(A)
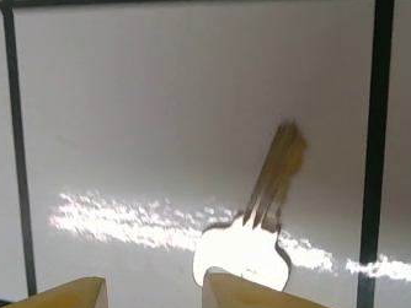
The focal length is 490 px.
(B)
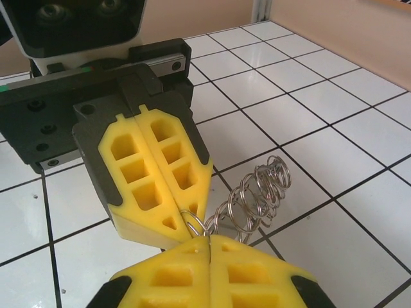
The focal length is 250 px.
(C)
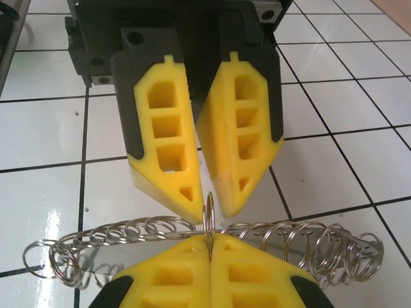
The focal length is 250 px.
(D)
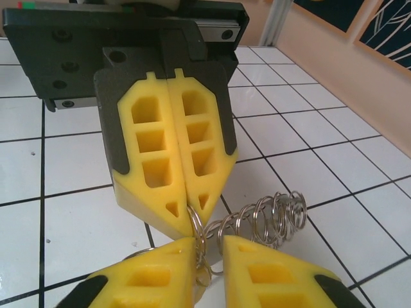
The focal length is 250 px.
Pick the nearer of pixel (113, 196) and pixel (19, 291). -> Pixel (19, 291)
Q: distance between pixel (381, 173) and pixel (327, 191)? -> About 132 millimetres
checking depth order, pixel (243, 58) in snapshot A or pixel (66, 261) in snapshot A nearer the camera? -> Pixel (243, 58) in snapshot A
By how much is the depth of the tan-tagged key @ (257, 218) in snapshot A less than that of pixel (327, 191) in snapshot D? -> 241 millimetres
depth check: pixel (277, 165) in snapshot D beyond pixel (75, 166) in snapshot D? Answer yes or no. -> Yes
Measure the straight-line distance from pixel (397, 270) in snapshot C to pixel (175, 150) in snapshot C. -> About 264 millimetres
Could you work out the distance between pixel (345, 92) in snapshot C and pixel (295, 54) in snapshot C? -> About 105 millimetres
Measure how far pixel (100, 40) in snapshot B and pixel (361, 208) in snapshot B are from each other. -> About 308 millimetres
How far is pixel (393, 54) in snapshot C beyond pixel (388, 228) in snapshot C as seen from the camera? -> About 196 millimetres
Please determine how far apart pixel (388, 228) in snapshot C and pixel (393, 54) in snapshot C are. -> About 361 millimetres
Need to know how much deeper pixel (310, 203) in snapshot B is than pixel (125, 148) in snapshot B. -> About 179 millimetres
